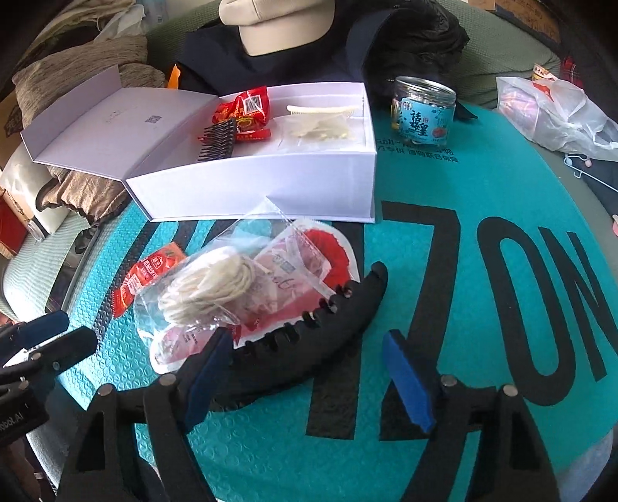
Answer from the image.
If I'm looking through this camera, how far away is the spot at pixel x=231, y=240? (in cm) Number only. 16.5
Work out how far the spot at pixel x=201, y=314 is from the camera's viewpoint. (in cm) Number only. 11.5
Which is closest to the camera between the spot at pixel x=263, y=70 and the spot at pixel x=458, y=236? spot at pixel x=458, y=236
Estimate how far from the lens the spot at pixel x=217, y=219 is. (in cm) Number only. 18.8
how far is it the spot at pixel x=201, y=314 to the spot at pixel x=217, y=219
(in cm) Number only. 9.9
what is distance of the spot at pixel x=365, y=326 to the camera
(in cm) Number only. 11.7
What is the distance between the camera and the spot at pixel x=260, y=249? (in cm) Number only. 15.1
